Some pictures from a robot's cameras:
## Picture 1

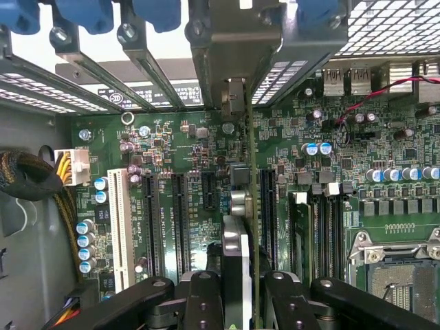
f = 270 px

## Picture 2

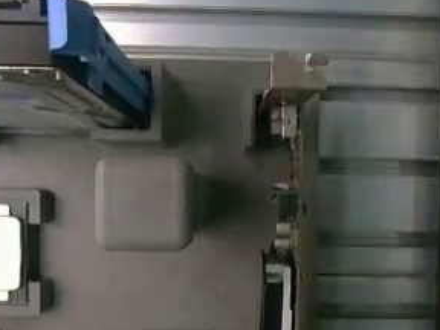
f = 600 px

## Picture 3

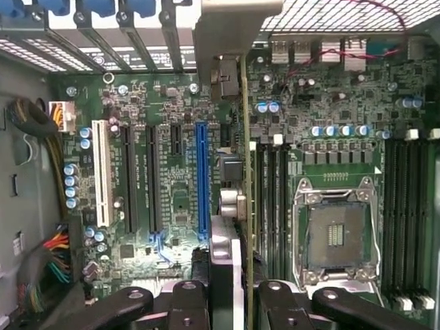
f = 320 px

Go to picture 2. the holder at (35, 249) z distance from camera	33 centimeters
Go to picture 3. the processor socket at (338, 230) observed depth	28 centimeters
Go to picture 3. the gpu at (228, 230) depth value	13 centimeters
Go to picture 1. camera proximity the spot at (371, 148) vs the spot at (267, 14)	the spot at (267, 14)
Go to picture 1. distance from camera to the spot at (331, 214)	19 centimeters
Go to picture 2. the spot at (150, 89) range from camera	29 centimeters
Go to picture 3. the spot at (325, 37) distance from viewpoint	23 centimeters
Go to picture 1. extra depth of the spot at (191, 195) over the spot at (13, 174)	6 centimeters
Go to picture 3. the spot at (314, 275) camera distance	28 centimeters
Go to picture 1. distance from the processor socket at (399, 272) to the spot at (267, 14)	20 centimeters
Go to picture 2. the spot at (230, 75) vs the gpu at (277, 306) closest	the gpu at (277, 306)
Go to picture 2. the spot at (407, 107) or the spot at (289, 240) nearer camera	the spot at (289, 240)
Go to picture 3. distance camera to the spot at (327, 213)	28 centimeters
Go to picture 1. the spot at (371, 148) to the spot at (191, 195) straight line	13 centimeters
